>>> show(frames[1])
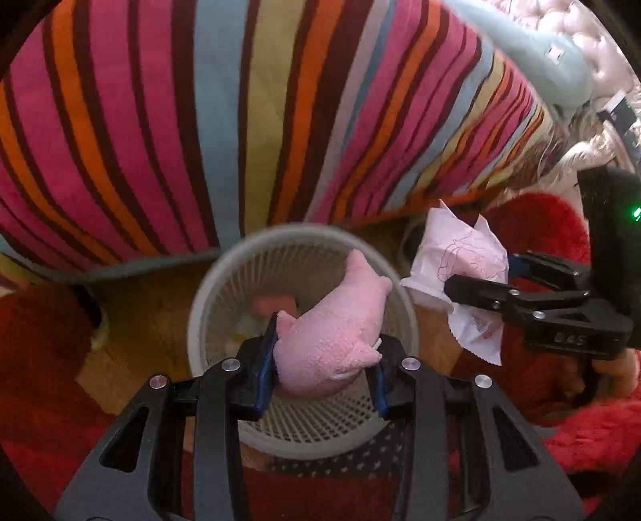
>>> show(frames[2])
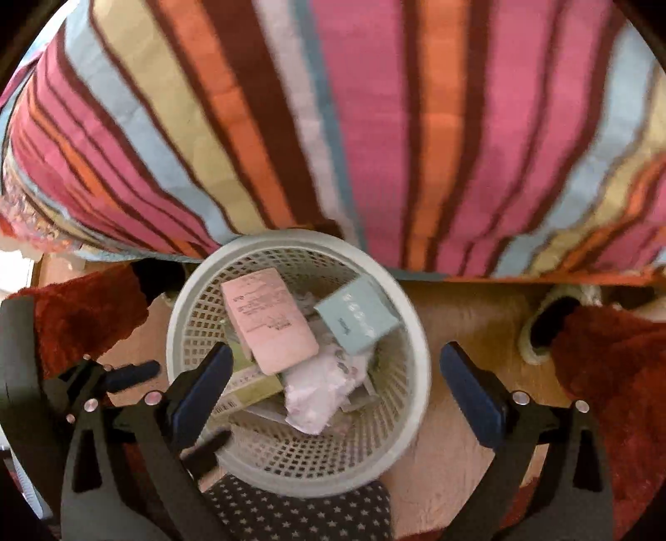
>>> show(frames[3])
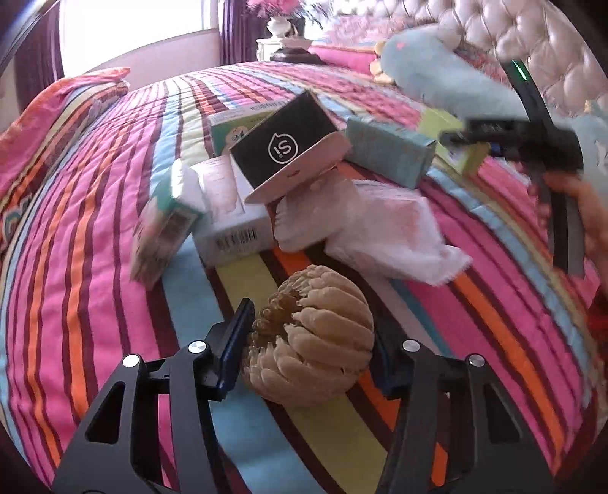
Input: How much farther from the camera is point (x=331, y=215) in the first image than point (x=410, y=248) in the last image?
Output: 24.7 cm
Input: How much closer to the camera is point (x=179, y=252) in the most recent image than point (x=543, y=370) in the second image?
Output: 20.0 cm
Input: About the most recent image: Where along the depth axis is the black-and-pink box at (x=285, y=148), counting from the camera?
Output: 11.6 cm
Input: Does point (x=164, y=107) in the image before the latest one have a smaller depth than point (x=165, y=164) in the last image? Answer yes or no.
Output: yes
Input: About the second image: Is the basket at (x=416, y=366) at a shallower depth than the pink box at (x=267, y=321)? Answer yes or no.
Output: yes
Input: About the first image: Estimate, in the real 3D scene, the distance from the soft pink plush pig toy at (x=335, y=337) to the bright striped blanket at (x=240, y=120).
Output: 16.2 cm
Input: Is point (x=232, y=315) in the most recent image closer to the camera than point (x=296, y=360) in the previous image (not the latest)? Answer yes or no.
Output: yes
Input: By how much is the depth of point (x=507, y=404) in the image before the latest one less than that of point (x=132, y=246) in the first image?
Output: 15.0 cm
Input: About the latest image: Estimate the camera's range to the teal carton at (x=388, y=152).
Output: 19.1 cm
